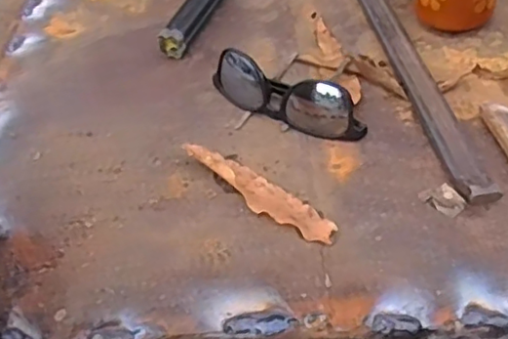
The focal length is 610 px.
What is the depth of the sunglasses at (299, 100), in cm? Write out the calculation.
Edges: (213, 75), (367, 127)
Physical span ≈ 13.4 cm
Span in the image = √((367 - 213)² + (127 - 75)²) = 163 px
Distance from the camera = focal length × physical span / span in the image = 610 × 13.4 / 163 = 50.1 cm
